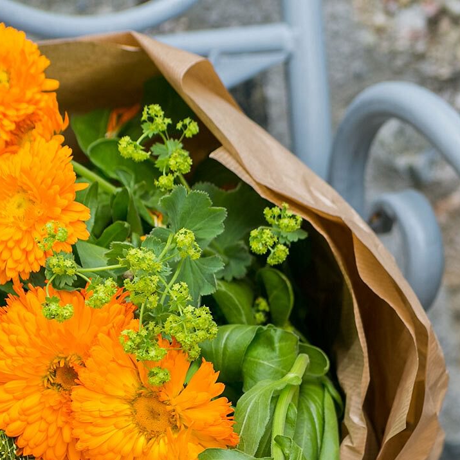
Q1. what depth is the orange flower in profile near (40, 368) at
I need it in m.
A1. about 0.432 m

